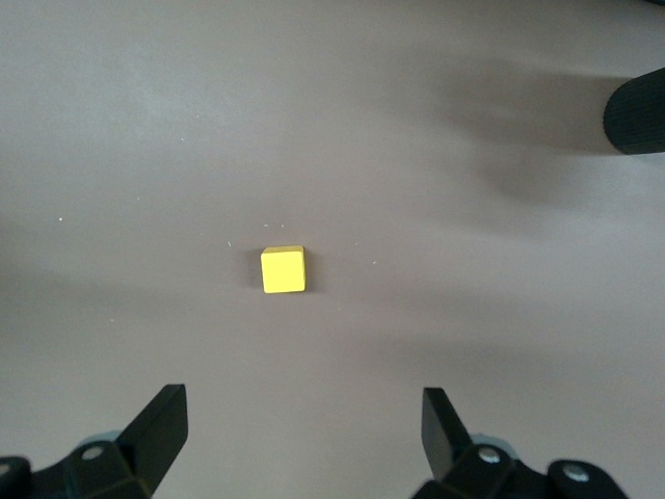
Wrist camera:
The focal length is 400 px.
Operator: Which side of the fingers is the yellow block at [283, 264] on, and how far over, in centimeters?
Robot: 4.8 cm to the left, more or less.
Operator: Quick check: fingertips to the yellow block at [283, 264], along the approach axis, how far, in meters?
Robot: Still 0.322 m.
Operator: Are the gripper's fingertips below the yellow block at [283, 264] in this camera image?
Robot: Yes.
